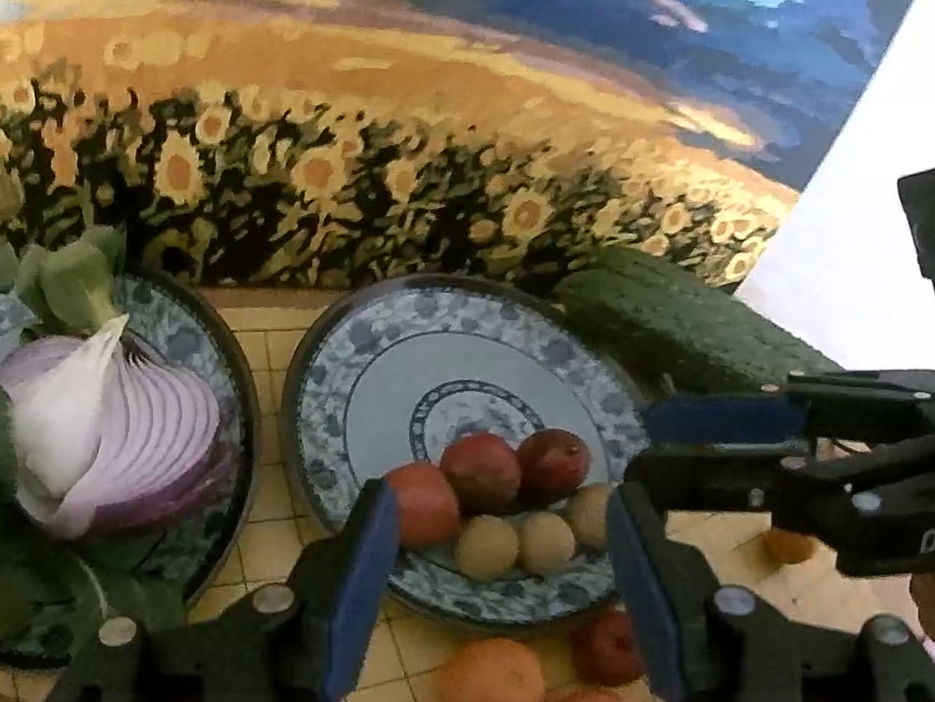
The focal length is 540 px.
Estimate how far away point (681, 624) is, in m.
0.072
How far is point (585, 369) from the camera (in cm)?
28.0
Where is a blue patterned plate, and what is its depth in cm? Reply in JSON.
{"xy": [410, 364], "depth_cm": 24.5}
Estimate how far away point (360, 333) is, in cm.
23.8
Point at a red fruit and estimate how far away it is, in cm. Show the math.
Pixel: (478, 464)
Endpoints: (464, 437), (506, 511)
Span in the image = sqrt((506 - 464)^2 + (511 - 437)^2) = 85 px
True span ≈ 3.2 cm
Distance from the camera = focal length * true span / span in the image = 540 * 3.2 / 85 = 20.3 cm
